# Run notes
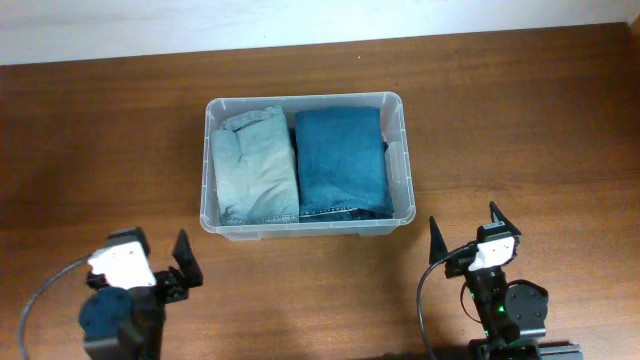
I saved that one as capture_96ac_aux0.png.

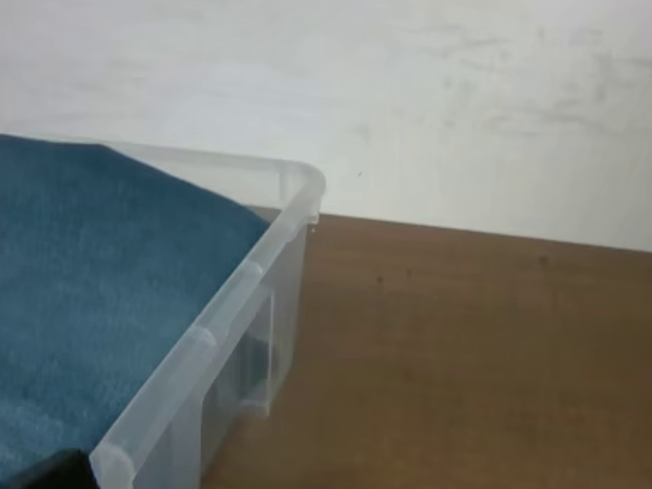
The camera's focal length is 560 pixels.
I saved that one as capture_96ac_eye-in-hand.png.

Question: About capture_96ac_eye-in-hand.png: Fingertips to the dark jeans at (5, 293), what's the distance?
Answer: 23.5 centimeters from the fingertips.

